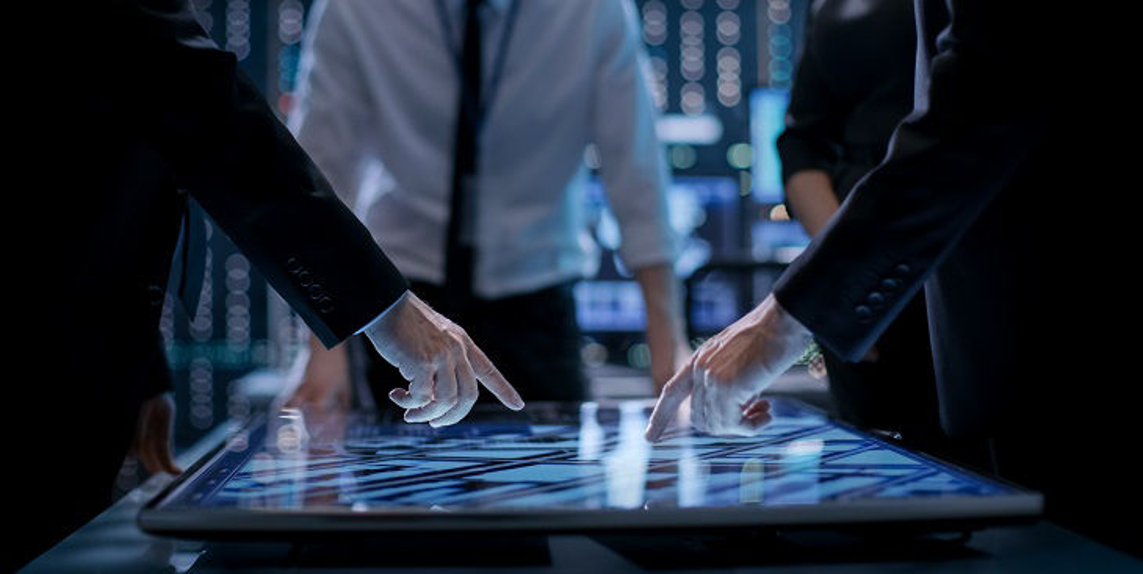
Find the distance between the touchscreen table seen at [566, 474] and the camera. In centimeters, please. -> Approximately 142.4 cm
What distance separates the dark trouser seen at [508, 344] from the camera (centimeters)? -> Approximately 272.2 cm
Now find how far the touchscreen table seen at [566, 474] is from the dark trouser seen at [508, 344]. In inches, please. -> Approximately 51.3 in
